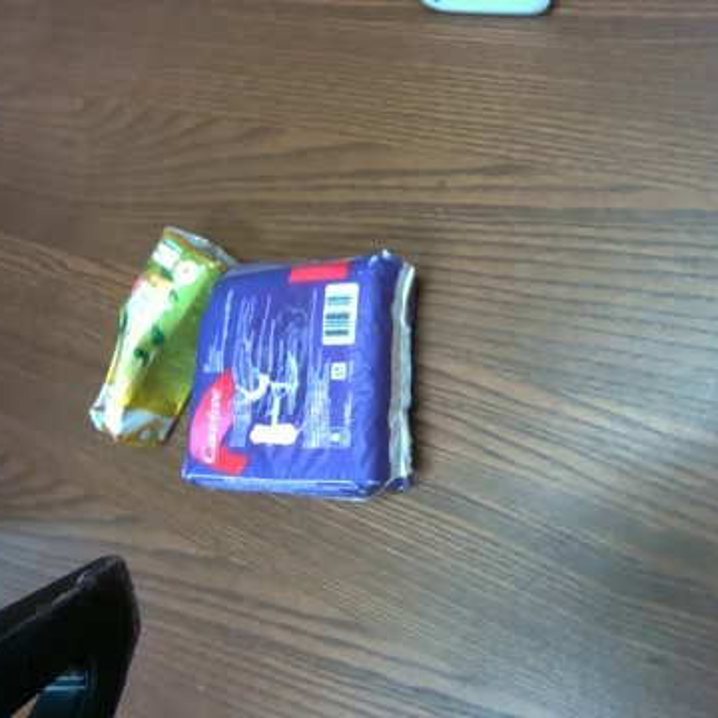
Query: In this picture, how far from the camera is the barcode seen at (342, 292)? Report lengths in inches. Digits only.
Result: 13.5
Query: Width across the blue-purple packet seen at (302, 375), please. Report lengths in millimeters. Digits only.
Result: 122
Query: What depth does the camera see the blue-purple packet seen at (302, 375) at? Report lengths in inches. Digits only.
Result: 13.4
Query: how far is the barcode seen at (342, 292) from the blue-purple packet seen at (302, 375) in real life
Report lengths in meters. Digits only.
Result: 0.049
